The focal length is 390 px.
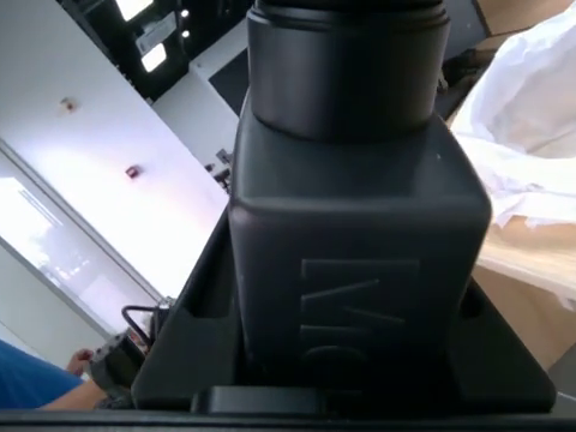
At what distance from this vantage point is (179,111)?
480.3 centimetres

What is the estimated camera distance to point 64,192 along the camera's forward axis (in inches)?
127.75

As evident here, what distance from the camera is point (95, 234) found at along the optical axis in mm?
3363

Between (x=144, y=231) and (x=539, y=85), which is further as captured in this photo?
(x=144, y=231)

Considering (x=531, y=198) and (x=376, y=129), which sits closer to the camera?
(x=376, y=129)

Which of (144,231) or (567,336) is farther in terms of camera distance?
(144,231)

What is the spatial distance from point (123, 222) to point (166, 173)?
57.2 centimetres

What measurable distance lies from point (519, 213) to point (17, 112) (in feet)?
11.860

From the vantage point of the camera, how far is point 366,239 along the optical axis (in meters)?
0.055

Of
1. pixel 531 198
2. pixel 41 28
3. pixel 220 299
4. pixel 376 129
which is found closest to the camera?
pixel 376 129

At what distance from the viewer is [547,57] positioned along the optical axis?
19.24 inches

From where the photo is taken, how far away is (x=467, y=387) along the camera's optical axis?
6.6 centimetres

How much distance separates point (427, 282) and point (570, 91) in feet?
1.936

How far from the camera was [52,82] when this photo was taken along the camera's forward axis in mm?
3015

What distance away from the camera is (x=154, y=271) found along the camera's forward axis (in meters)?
3.486

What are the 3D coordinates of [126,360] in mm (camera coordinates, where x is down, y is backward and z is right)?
(161, -435, -179)

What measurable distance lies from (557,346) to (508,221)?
1138 mm

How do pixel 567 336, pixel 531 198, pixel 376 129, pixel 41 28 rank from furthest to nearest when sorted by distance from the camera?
pixel 41 28 → pixel 567 336 → pixel 531 198 → pixel 376 129

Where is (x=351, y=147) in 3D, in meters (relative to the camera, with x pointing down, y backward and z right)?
(-0.011, -0.063, 0.010)

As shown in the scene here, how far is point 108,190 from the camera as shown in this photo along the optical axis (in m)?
3.274

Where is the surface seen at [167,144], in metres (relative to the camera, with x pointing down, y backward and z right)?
(-0.584, -3.223, -0.989)

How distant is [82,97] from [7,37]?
2.109 feet

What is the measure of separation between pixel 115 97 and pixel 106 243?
1221mm
